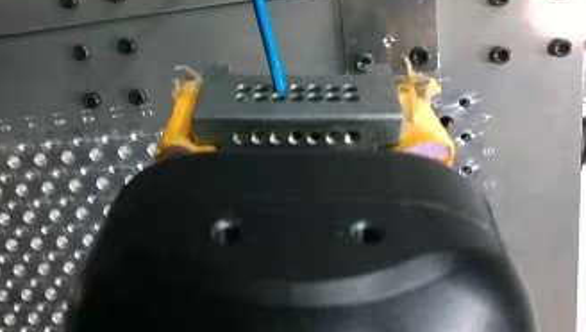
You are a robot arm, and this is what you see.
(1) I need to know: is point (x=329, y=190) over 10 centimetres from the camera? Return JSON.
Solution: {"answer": false}
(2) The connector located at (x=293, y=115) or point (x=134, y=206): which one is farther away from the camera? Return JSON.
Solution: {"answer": "connector located at (x=293, y=115)"}
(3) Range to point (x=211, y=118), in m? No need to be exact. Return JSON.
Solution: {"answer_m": 0.12}
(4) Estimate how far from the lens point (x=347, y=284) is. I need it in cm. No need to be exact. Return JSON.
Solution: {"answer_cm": 7}
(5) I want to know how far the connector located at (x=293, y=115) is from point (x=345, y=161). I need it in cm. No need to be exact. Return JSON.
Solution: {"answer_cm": 3}
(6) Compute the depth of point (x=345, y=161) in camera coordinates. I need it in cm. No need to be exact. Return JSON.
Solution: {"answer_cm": 9}
